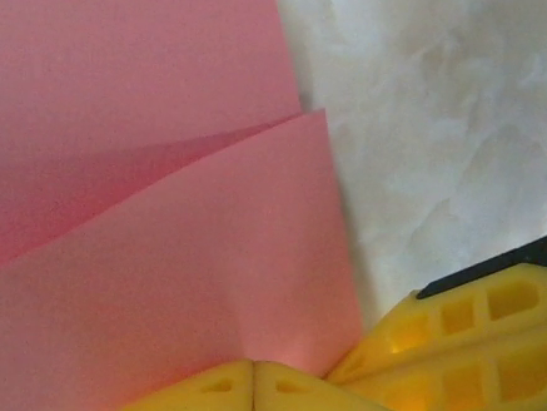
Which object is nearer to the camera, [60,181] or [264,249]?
[60,181]

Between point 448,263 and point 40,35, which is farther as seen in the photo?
point 448,263

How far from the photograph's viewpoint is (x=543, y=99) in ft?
0.51

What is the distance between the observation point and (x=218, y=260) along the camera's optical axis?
0.09m

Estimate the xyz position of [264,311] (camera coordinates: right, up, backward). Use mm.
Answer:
(-2, -22, -101)

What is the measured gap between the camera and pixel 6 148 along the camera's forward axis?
0.237 feet

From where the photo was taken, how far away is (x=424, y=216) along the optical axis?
0.13 m

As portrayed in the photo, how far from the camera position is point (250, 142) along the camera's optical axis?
96mm

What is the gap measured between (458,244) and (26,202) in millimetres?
114

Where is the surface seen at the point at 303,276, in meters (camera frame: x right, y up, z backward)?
(0.006, -0.015, -0.108)

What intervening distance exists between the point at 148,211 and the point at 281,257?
0.106 feet

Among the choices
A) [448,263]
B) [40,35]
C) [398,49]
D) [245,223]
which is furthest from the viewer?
[448,263]

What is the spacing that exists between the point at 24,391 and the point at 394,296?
89 mm

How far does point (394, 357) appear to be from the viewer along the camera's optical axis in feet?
0.35

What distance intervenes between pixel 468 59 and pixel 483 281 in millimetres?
60

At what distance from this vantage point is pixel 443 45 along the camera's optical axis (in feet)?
0.41

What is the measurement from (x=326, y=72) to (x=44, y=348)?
7.6 centimetres

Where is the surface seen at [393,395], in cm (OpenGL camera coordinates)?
(2.4, -3.8, -9.9)

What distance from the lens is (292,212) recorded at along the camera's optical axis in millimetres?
104

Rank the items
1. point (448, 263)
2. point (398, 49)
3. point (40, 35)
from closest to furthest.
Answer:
point (40, 35) < point (398, 49) < point (448, 263)

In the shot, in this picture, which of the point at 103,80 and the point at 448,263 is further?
the point at 448,263

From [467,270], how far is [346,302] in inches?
1.14

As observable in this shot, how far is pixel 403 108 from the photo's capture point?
121 mm
